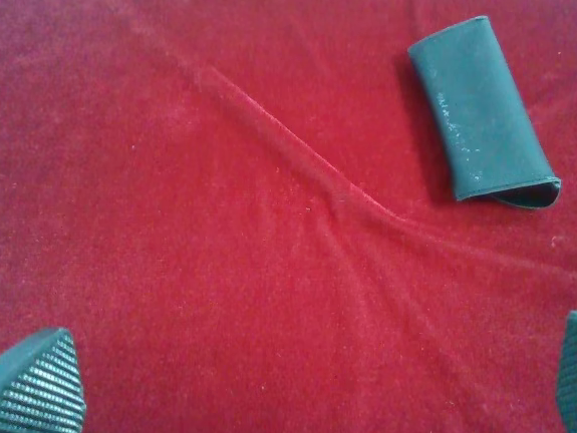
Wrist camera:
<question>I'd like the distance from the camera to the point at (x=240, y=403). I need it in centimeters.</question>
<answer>36.1 cm</answer>
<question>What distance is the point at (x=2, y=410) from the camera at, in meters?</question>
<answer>0.093 m</answer>
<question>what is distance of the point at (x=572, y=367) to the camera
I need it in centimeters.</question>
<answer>11.5 cm</answer>
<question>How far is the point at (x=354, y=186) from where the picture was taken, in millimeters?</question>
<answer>458 mm</answer>
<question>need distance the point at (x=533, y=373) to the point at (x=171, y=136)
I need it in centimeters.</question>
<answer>30.5 cm</answer>
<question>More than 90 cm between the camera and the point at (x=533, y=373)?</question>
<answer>No</answer>
